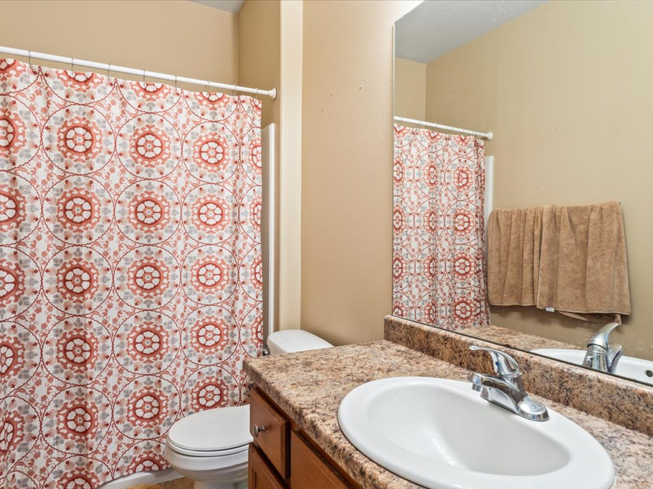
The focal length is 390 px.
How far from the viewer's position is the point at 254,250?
1.94 metres

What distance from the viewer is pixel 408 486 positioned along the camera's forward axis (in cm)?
55

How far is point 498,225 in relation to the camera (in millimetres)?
1004

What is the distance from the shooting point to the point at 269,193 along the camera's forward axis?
204 centimetres

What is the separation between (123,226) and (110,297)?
316 mm

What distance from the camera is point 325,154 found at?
5.85 feet

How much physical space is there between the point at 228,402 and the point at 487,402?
147 cm

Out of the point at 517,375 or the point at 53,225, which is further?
the point at 53,225

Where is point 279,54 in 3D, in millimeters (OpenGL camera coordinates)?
(-238, 957, -1954)

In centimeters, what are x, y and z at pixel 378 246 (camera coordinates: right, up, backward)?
(19, -1, -145)

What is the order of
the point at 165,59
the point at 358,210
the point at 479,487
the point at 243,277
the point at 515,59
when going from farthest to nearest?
1. the point at 165,59
2. the point at 243,277
3. the point at 358,210
4. the point at 515,59
5. the point at 479,487

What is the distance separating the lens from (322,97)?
5.89ft

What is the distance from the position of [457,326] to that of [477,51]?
0.75m

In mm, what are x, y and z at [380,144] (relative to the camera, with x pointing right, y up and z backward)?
(199, 365, -1429)

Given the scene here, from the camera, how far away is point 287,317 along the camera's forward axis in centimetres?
202

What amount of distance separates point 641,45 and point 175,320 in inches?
72.0

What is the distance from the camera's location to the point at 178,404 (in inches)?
72.0

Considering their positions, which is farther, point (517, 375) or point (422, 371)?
point (422, 371)

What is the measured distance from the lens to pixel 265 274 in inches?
82.9

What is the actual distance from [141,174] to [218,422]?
1136 mm

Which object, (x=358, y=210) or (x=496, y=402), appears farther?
(x=358, y=210)

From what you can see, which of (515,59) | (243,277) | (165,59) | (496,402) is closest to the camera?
(496,402)

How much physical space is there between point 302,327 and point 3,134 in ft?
5.01
